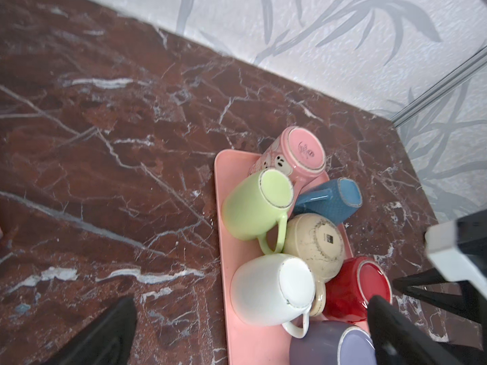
(1) If the white mug at (x=272, y=285) and the blue mug at (x=333, y=199) swapped places, would the white mug at (x=272, y=285) end up closer to the camera than it is now?
Solution: No.
(2) To tow the blue mug at (x=333, y=199) further from the centre of the photo, which side of it should the rope be tied to, right or left?
Solution: Right.
(3) If the green mug at (x=256, y=206) is dragged toward the blue mug at (x=333, y=199), which side of the green mug at (x=256, y=206) leads, right or left?
Solution: Right.
